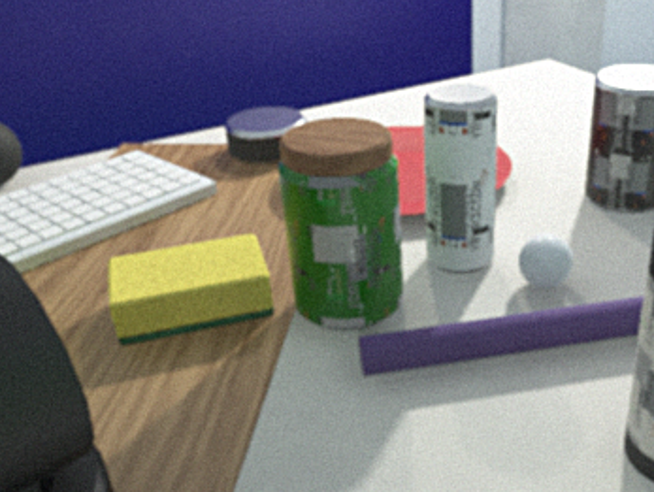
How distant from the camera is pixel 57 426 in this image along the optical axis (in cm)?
33.5

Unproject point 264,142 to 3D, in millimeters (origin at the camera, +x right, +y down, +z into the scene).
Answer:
(-60, -102, 793)

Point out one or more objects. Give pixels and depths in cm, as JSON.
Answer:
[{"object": "sponge", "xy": [189, 289], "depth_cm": 53.4}, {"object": "ball", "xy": [545, 261], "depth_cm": 53.5}, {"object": "jar", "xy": [342, 221], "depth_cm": 48.8}]

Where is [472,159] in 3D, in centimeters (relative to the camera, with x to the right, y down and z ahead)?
(10.2, -6.1, 54.0)

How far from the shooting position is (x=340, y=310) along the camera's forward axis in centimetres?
51.9

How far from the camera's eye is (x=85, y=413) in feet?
1.12

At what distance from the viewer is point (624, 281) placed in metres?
0.56

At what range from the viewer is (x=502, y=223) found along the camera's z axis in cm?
65.6

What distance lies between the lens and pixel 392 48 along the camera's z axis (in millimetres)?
1205

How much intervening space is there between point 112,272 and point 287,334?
131 millimetres

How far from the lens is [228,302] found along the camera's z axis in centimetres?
54.4

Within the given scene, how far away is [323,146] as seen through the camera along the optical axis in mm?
486
